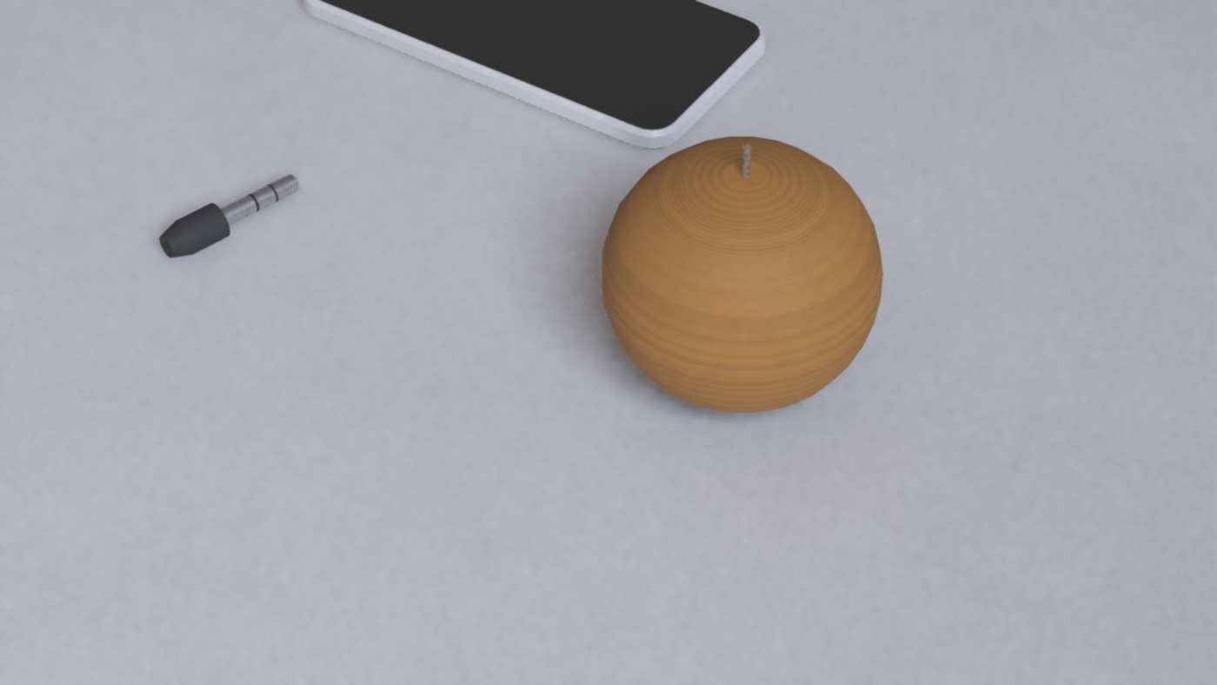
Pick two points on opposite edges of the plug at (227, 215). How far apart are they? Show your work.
True size ≈ 5.2 cm
Opposite edges: (163, 248), (297, 181)
Size in pixels = √((297 - 163)² + (248 - 181)²) = 150 px
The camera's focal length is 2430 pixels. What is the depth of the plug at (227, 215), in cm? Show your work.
Distance = focal length × true size / size in pixels = 2430 × 5.2 / 150 = 84.2 cm
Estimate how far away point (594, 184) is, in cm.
81.2
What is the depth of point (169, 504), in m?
0.707
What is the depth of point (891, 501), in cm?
70.7
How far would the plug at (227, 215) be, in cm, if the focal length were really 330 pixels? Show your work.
Distance = focal length × true size / size in pixels = 330 × 5.2 / 150 = 11.4 cm
